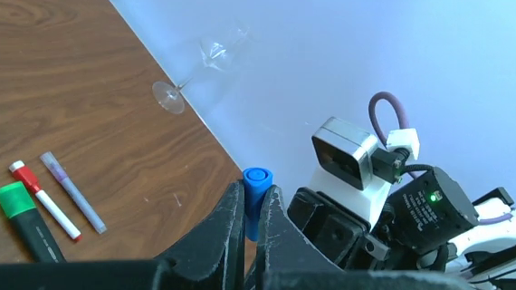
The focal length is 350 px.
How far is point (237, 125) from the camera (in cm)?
83.5
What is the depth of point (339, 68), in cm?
73.3
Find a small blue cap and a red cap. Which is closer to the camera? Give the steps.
Small blue cap: at (257, 179), depth: about 14.1 cm
Red cap: at (20, 170), depth: about 38.9 cm
Comparison: 14.1 < 38.9
Closer to the camera: small blue cap
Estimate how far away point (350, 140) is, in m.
0.23
